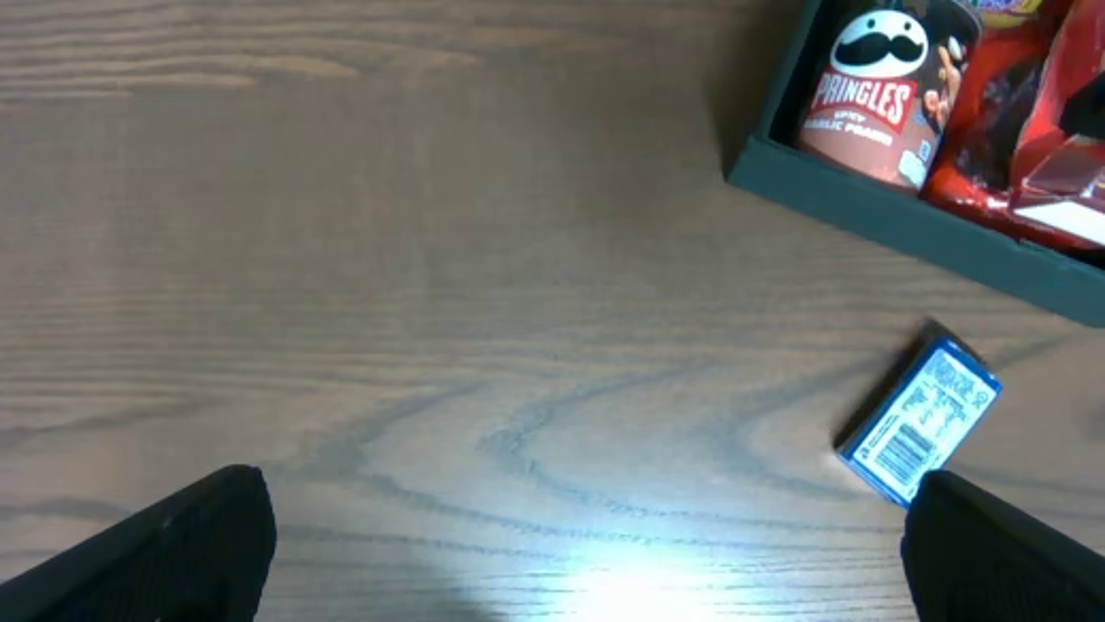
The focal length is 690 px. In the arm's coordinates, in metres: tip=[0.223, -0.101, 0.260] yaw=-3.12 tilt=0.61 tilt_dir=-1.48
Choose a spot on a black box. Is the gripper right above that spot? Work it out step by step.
Black box: pixel (1103, 288)
Going straight down, the gripper lands at: (604, 404)
Gap right in the image ~ 0.208 m
Gap up in the image ~ 0.052 m
Image right, in the arm's axes = (cos(yaw), sin(yaw)) = (cos(-3.12), sin(-3.12)) = (-1.000, -0.022)
Image up, in the arm's axes = (-sin(yaw), cos(yaw)) = (0.022, -1.000)
Move = gap right * image right + gap up * image up = 0.208 * (-1.000, -0.022) + 0.052 * (0.022, -1.000) = (-0.207, -0.057) m
Target = tip + move = (0.223, -0.101) + (-0.207, -0.057) = (0.016, -0.158) m
Distance to move = sqrt((-0.207)**2 + (-0.057)**2) = 0.215 m
Lined up (within 0.02 m)? 0.215 >= 0.02, so no
